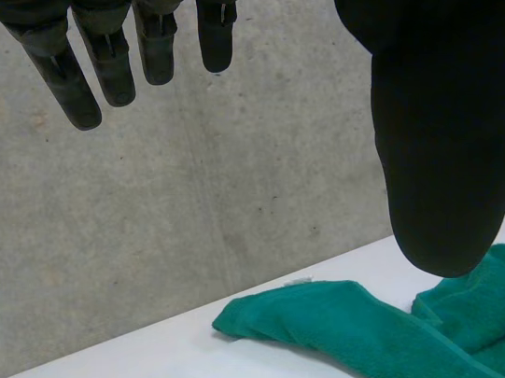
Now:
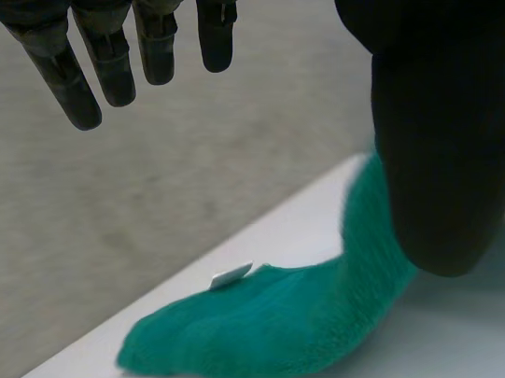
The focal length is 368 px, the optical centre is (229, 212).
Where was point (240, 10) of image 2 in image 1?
hidden
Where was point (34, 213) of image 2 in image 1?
[181, 207]
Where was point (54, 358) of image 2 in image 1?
[171, 320]
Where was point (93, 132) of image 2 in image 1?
[237, 151]
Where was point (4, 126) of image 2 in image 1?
[175, 138]
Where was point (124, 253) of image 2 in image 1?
[237, 252]
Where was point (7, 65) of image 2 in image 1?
[187, 91]
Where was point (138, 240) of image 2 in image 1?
[250, 245]
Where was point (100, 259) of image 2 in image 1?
[219, 253]
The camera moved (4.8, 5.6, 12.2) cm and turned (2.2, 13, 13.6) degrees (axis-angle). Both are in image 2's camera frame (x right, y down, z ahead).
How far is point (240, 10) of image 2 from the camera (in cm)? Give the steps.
Match in image 1: hidden, so can't triangulate
Depth by eye ~ 74.8 cm
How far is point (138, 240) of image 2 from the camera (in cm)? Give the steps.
Match in image 1: (250, 245)
Lens distortion: small
With the camera's turn undone = (250, 245) rotated by (-2.2, -13, -13.6) degrees = (176, 264)
Shift in x = 176 - 138 = 38 px
Pixels from centre = 176 - 229 = -53 px
Depth = (focal length * move right - pixels from centre * move ahead) / shift = (368 * 4.8 - (-53) * 12.2) / 38 = (1766.4 - (-646.6)) / 38 = 2413 / 38 = 63.5 cm
